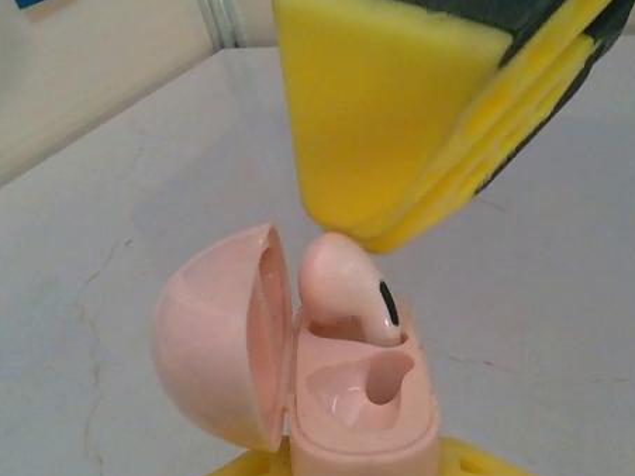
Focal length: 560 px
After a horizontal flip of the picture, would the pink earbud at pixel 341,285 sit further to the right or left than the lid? left
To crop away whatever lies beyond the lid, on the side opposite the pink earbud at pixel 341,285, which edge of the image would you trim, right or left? left
